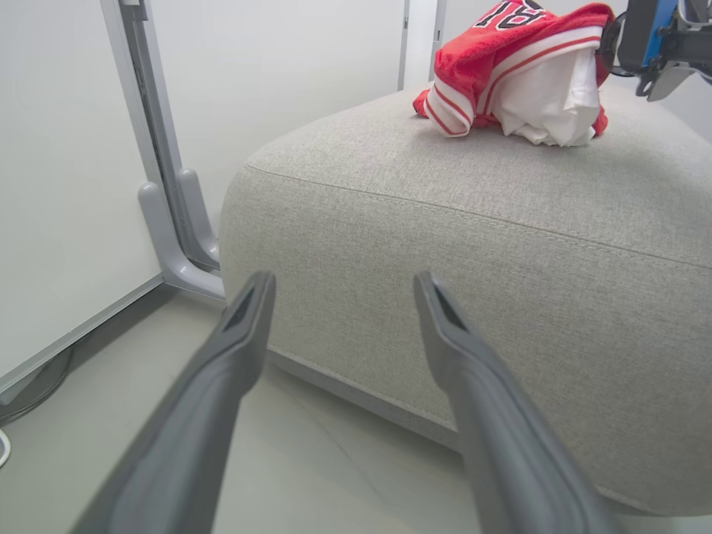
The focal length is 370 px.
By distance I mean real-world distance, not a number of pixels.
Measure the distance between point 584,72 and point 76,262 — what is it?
2.098 ft

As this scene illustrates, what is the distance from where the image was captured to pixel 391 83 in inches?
51.96

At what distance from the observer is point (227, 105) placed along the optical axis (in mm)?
667

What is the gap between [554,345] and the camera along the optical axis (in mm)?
267

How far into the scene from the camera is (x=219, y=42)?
609mm

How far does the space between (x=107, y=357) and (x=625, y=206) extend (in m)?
0.711

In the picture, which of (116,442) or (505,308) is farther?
(116,442)

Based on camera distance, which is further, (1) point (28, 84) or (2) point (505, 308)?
(1) point (28, 84)

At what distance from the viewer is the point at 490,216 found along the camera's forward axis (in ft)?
0.906

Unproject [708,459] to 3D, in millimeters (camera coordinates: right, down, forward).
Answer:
(256, 140, 252)

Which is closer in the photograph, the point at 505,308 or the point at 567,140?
the point at 505,308

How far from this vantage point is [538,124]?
32.4 cm

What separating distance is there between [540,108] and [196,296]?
658 millimetres

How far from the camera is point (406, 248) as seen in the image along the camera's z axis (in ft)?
0.981

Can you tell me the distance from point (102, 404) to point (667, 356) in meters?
0.648

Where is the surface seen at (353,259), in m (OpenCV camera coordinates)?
(-0.002, -0.007, 0.323)

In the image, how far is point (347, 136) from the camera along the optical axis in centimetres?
38.7
